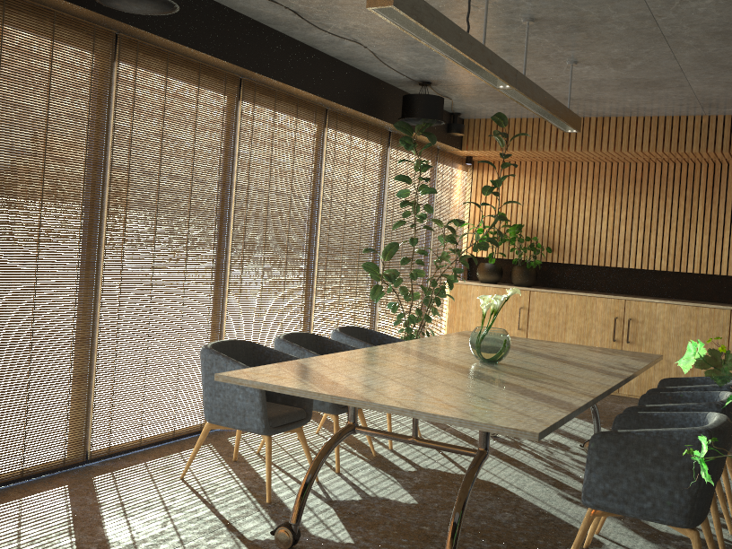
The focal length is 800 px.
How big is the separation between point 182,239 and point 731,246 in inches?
288

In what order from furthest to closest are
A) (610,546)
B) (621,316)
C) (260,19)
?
(621,316), (260,19), (610,546)

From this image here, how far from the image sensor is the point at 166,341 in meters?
6.24

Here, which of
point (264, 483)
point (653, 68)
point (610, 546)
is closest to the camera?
point (610, 546)

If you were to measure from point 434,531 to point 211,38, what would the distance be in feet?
12.8

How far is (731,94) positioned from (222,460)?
20.3ft

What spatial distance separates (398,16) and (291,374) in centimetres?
206

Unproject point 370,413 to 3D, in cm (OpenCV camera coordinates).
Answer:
(5, 140, 813)

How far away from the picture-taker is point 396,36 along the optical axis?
6738 mm

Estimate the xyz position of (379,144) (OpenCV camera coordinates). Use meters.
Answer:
(0.16, -1.50, 9.19)

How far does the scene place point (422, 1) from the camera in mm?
4158

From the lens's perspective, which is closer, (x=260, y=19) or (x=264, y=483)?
(x=264, y=483)

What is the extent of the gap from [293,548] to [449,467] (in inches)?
85.4

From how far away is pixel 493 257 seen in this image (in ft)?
37.8

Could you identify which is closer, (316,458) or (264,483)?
(316,458)

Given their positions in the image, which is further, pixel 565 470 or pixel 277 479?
pixel 565 470

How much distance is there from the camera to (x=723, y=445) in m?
4.07

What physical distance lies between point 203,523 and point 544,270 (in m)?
7.92

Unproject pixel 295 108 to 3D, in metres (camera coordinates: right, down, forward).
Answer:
(-0.68, -1.59, 7.58)

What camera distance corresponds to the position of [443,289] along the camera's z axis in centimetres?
960

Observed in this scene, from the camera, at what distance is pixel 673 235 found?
10610 millimetres

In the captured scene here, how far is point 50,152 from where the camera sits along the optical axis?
509 centimetres

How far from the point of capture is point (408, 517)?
5108 millimetres
